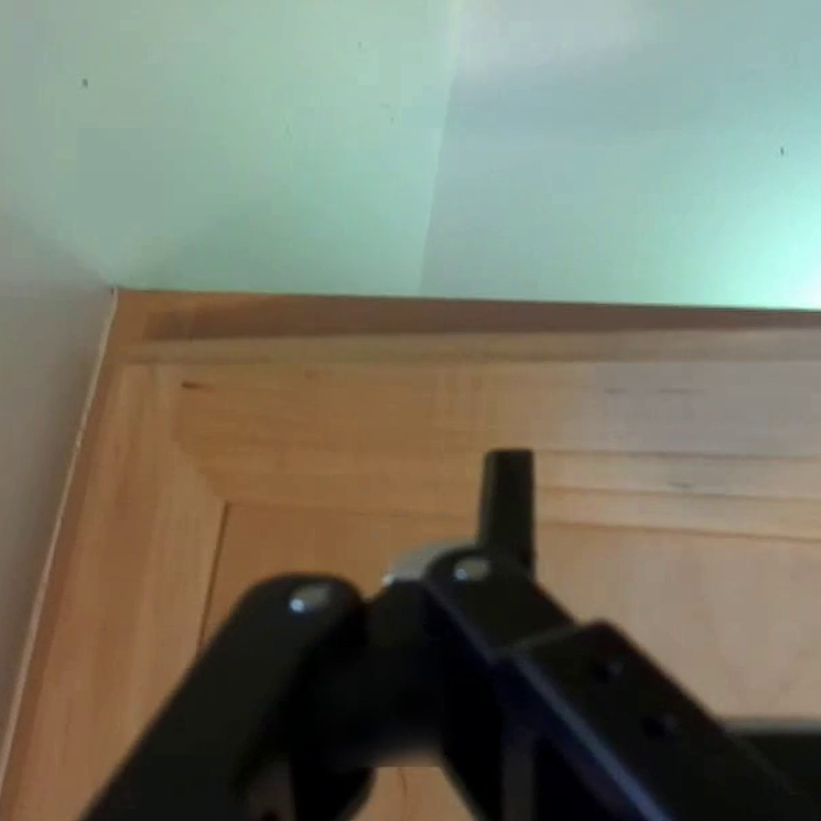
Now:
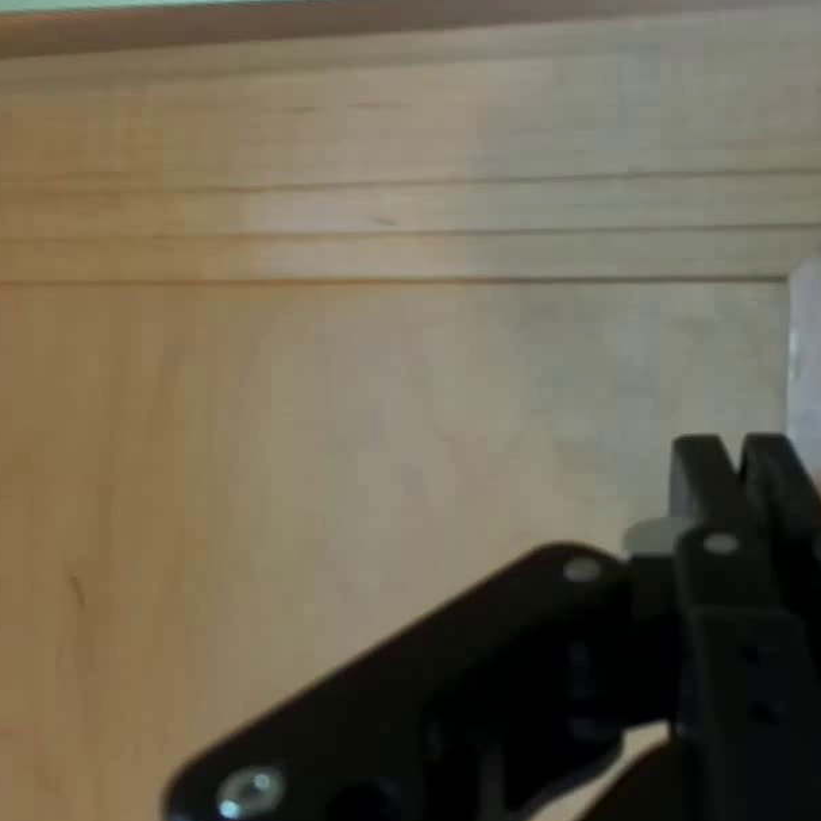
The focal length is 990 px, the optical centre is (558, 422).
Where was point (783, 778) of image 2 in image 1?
on the gripper
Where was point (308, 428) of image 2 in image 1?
hidden
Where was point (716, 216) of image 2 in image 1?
out of view
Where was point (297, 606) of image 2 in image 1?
hidden
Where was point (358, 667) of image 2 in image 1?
on the gripper
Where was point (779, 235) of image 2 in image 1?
out of view
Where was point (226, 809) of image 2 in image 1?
on the gripper
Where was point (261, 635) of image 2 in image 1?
out of view
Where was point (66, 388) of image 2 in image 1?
hidden
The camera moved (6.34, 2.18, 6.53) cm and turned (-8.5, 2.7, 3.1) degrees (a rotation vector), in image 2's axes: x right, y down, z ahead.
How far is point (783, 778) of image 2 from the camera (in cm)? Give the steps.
Same point in image 1: it moves with the camera, so can't triangulate
Depth ≈ 7.8 cm
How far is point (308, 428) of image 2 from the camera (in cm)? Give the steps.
Same point in image 1: hidden, so can't triangulate
Depth ≈ 23.0 cm
